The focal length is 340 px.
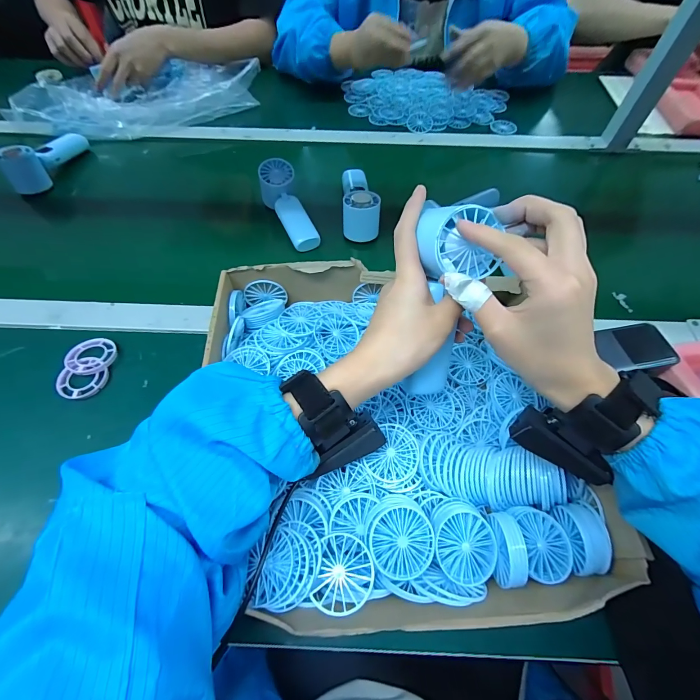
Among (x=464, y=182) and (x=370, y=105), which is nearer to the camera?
(x=370, y=105)

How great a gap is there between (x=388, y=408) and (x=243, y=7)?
0.935m

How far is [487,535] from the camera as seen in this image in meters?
0.276

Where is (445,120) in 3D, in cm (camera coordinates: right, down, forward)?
(19.1, -45.9, 69.0)

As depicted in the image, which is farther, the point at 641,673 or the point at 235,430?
the point at 641,673

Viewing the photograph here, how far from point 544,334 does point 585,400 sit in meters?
0.056

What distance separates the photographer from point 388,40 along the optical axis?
58.0 cm

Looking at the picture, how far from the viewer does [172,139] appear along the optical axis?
2.221 ft

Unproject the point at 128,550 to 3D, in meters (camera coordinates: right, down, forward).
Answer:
(-0.119, 0.108, 0.185)

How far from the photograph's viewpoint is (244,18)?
0.758 m

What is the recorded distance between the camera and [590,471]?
26.0 centimetres

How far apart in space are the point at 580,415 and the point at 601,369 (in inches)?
1.33

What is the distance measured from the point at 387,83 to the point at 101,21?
2.391 feet

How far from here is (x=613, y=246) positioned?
1145mm

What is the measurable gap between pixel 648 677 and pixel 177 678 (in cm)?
33.8

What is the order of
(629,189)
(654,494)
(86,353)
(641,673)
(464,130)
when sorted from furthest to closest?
(629,189) → (464,130) → (86,353) → (641,673) → (654,494)

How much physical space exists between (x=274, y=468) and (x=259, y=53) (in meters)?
0.997

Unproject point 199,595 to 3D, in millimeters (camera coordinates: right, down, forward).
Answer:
(-86, 140, 196)

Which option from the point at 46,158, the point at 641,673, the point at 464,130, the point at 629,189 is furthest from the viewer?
the point at 629,189

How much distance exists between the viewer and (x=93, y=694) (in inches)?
5.78

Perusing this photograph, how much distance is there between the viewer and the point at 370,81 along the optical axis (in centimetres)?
78.1

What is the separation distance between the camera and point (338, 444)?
26.8 centimetres

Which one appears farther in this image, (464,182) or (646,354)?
(464,182)
